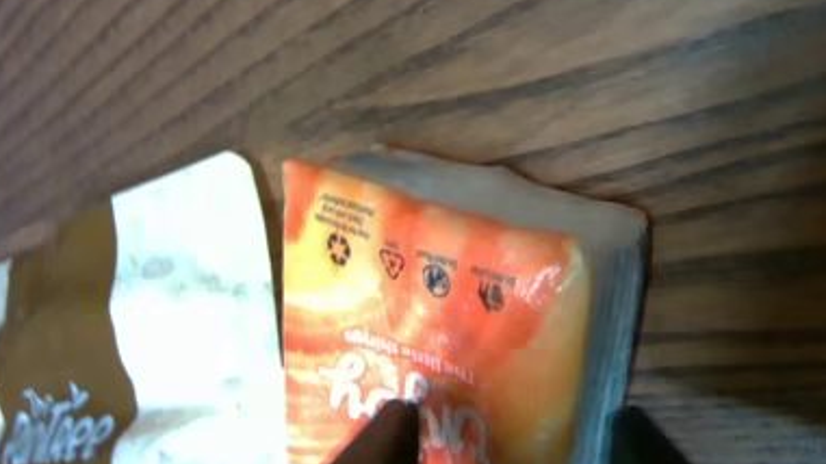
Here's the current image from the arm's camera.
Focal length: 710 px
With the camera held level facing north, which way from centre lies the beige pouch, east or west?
west
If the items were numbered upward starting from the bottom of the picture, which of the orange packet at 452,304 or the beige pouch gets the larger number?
the orange packet
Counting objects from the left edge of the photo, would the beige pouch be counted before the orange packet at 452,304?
yes
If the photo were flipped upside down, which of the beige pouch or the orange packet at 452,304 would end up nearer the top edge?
the beige pouch
